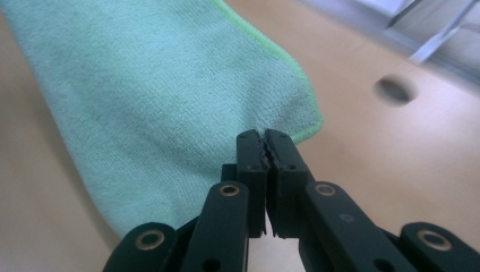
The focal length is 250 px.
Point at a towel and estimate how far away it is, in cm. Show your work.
Location: (162, 76)
Opposite edges: (59, 128), (259, 32)
Size in the image = √((259 - 59)² + (128 - 32)²) = 222 px
Actual size ≈ 15.6 cm
Depth = focal length · actual size / size in the image = 250 · 15.6 / 222 = 17.6 cm
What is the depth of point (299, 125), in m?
0.148
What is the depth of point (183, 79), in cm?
16.0
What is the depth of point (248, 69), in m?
0.154
